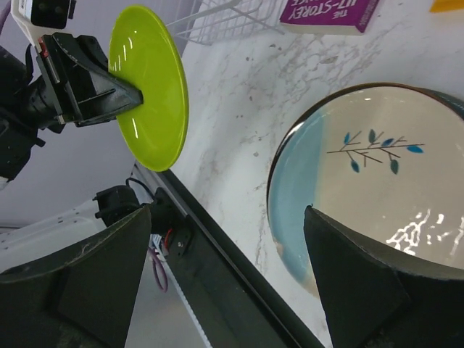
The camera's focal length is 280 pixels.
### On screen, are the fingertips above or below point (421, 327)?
Above

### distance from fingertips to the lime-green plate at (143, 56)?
Approx. 20.0 centimeters

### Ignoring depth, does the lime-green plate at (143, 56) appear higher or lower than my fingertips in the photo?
Higher

